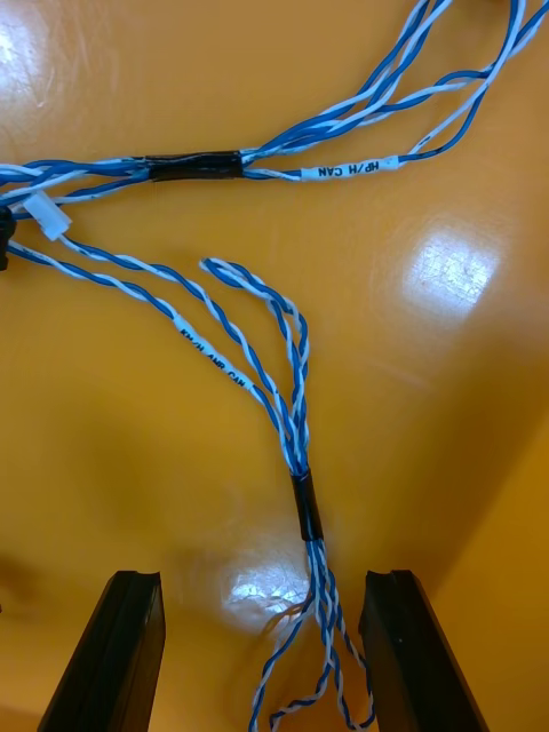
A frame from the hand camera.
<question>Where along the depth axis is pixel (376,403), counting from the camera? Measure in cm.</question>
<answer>11.1 cm.</answer>
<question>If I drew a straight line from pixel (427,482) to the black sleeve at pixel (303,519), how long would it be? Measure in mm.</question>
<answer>34 mm.</answer>
